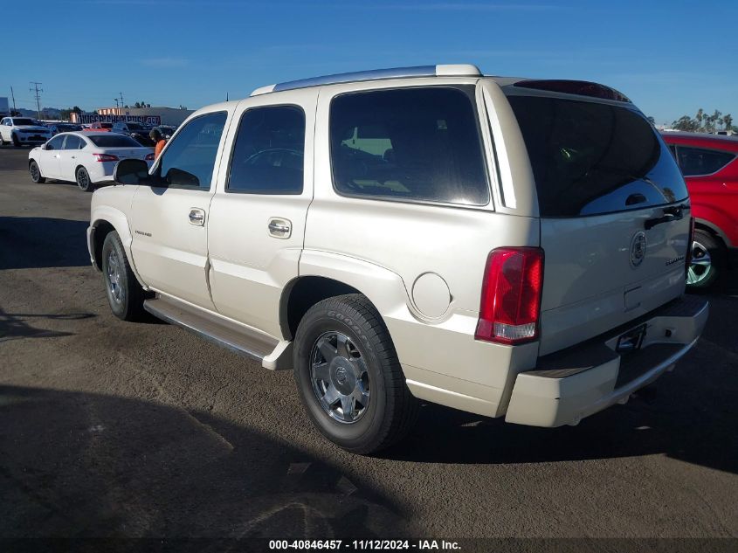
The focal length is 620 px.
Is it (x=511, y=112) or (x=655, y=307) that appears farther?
(x=655, y=307)

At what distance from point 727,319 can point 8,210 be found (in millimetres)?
13079

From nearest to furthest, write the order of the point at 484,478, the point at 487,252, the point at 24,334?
the point at 487,252
the point at 484,478
the point at 24,334

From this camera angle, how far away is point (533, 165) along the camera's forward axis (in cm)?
281

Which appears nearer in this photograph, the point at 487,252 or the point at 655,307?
the point at 487,252

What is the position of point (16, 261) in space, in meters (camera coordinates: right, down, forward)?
(-4.71, -0.20, 8.28)

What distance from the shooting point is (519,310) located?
2.71 metres

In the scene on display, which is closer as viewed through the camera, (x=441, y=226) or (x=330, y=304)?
(x=441, y=226)

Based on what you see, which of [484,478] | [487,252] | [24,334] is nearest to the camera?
[487,252]

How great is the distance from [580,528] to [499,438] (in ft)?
2.96

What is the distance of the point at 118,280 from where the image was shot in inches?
222

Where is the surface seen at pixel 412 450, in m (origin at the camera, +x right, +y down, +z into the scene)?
(0.25, 1.00, 3.58)

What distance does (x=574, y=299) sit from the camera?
291 centimetres

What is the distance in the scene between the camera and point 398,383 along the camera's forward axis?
3.14 metres

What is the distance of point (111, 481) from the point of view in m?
3.21

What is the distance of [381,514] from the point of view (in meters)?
2.96

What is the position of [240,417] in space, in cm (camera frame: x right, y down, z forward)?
(-82, 90, 396)

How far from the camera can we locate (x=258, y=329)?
4098 millimetres

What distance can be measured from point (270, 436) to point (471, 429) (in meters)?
1.23

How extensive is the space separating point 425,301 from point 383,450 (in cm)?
104

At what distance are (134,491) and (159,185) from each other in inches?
100

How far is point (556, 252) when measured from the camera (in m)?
2.77

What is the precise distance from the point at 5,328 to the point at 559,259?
16.4 ft
